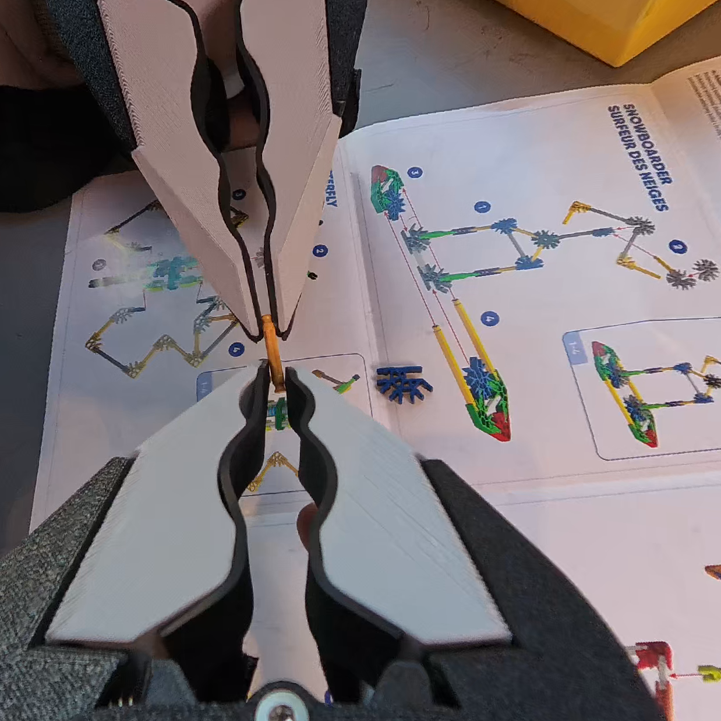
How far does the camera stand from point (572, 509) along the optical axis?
0.170 meters

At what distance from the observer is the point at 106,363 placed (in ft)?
0.634

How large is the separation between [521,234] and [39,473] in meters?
0.227

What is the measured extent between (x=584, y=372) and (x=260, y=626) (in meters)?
0.151

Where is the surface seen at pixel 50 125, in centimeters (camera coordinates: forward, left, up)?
(23.8, 16.2, 12.1)

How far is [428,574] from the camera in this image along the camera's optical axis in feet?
0.237

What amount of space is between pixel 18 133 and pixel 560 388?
0.930 feet

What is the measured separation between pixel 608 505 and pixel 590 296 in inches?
3.29

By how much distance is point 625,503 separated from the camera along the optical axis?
17.2 cm

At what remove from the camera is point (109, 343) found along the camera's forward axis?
19.8 cm

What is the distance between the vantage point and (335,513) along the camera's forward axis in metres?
0.081

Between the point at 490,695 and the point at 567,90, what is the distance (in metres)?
0.279

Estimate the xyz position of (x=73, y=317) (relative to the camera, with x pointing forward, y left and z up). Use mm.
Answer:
(204, 134, 19)

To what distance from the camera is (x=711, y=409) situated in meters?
0.189

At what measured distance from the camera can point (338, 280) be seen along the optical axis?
0.214 meters

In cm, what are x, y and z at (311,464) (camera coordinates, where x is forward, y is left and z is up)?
(10.2, 1.1, -2.4)

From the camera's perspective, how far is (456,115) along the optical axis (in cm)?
25.9
